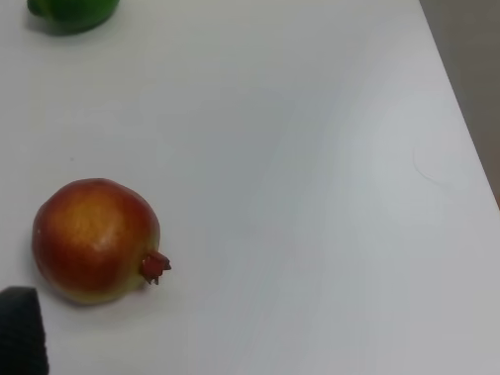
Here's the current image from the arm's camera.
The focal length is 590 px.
* **tool tip to the red pomegranate at pixel (x=96, y=238) along axis (cm):** 20
* **the red pomegranate at pixel (x=96, y=238) left or right of hand:** left
